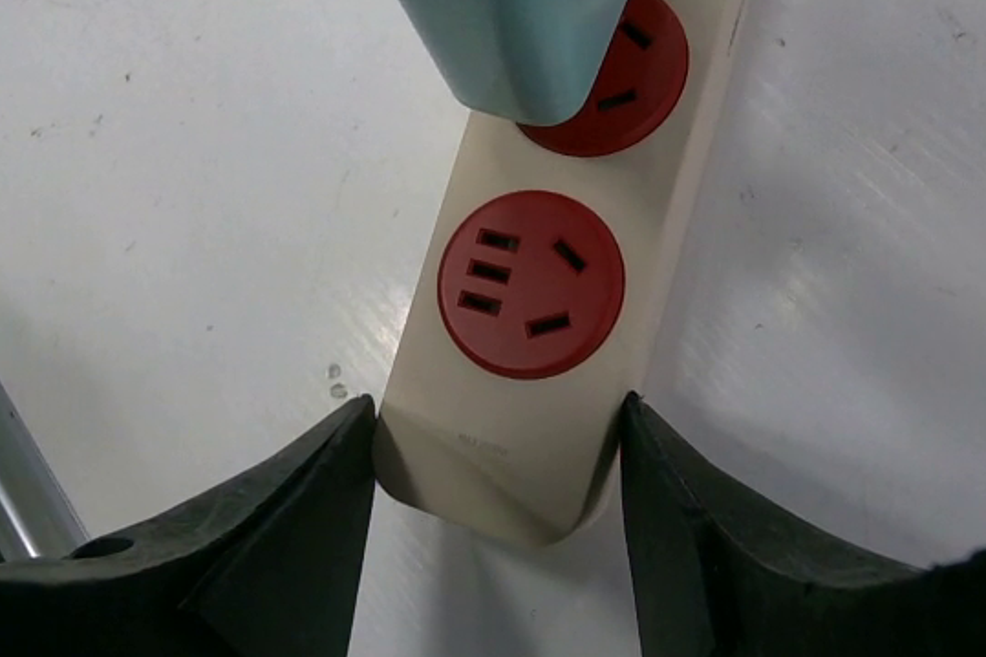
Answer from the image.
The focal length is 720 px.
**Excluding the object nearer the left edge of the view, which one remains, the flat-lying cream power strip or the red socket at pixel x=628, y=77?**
The red socket.

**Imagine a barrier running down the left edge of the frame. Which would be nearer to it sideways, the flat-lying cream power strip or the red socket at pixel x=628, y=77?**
The flat-lying cream power strip.

